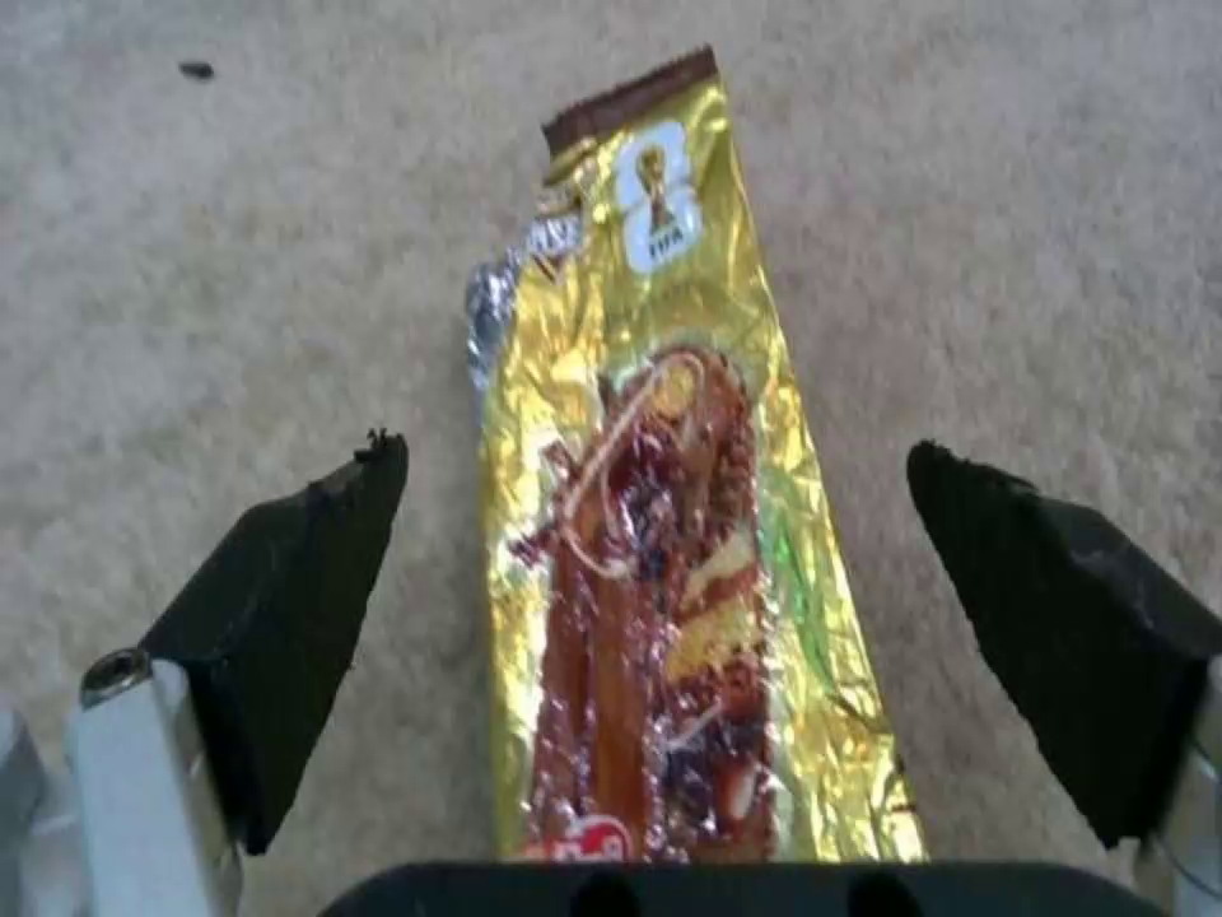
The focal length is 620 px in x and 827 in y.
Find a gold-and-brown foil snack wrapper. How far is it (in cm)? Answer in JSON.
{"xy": [689, 708], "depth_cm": 11.9}
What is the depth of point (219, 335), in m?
0.189
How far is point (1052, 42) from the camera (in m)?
0.228
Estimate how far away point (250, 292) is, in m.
0.194
